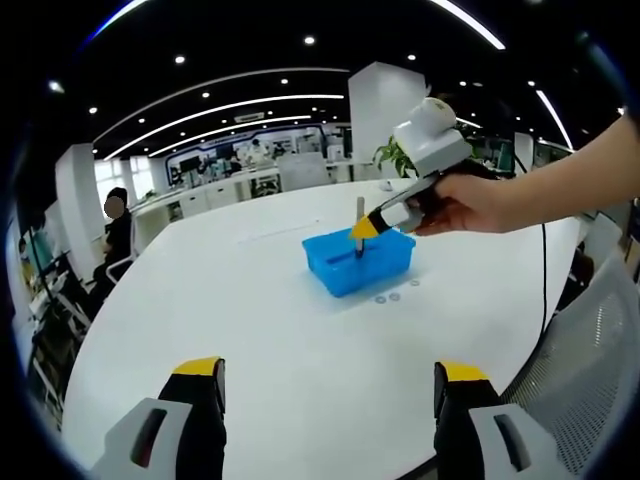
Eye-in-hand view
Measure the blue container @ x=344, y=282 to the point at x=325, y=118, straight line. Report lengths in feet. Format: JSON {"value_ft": 17.3}
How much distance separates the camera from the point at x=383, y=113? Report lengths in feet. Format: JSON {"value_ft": 7.6}
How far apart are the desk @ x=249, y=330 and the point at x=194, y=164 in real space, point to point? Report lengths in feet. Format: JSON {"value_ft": 17.2}
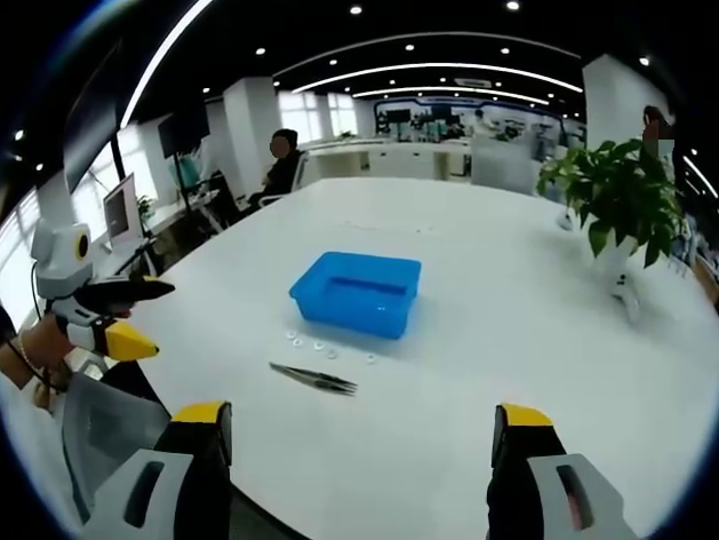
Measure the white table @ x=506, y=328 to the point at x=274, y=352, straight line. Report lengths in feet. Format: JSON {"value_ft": 1.1}
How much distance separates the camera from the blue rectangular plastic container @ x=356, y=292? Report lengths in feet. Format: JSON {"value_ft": 1.3}
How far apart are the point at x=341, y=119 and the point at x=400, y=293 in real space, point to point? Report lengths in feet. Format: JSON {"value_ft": 21.0}
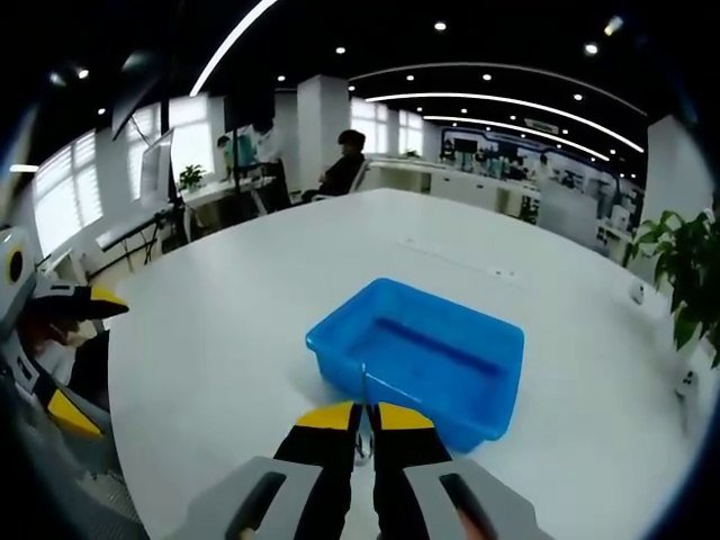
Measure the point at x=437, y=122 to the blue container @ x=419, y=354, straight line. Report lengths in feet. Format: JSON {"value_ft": 20.3}
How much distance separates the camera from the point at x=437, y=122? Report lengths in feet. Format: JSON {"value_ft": 15.0}
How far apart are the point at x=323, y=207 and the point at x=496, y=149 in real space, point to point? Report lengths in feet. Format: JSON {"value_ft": 16.7}
